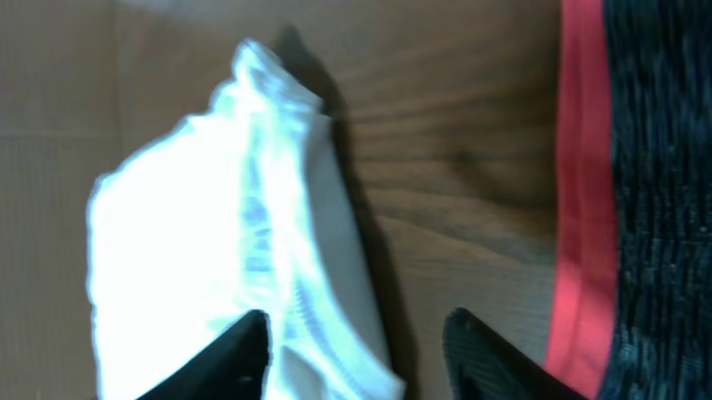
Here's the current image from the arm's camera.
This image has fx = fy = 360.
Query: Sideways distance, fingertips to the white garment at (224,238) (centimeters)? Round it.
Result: left by 6
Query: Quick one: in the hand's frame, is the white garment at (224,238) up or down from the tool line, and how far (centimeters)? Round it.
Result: down by 2
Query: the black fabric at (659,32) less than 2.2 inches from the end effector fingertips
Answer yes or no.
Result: no
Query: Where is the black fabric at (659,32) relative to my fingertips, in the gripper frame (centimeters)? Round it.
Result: right by 8; up by 7; forward by 4
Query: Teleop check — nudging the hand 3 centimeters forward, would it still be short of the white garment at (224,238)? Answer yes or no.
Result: yes
